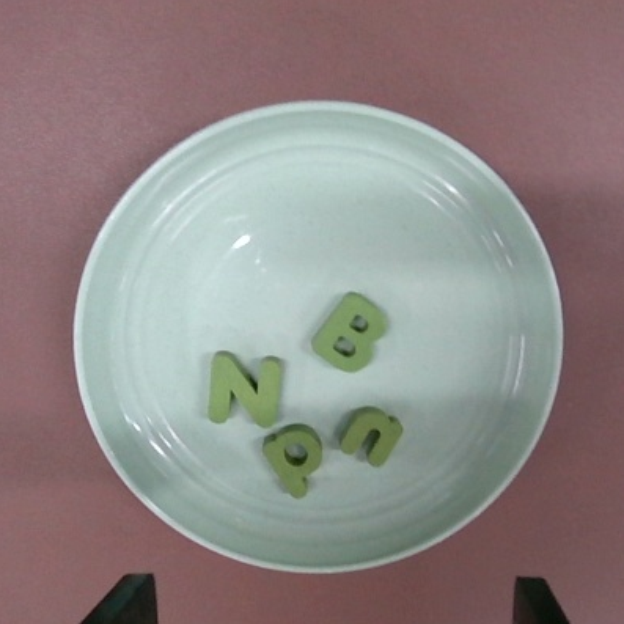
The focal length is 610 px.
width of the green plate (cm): 20
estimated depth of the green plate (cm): 25
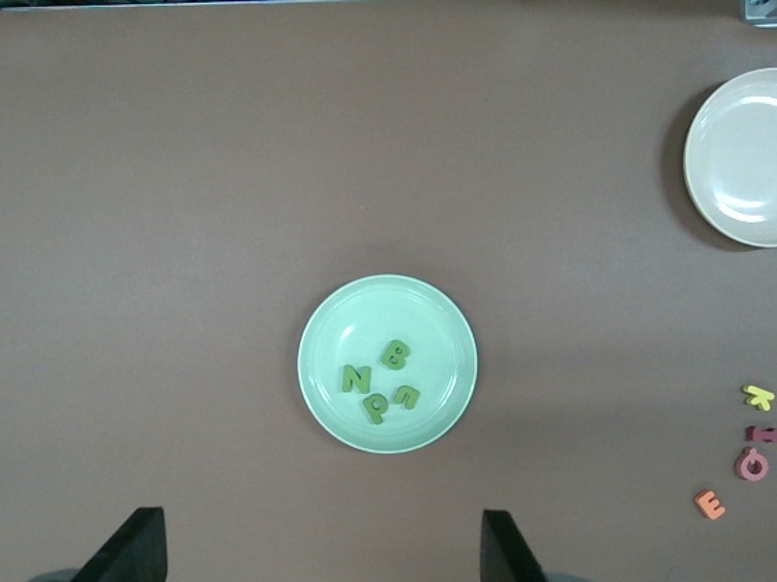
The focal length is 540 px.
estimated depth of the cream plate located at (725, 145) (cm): 61
